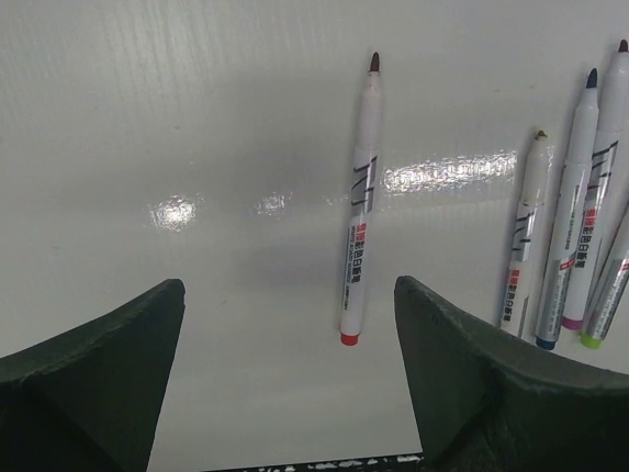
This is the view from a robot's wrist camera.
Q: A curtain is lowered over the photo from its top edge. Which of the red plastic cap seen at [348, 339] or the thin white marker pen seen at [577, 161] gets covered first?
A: the thin white marker pen
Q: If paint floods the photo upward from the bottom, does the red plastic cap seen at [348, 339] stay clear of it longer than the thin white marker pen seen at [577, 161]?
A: no
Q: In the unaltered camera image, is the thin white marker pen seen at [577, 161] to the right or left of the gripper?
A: right
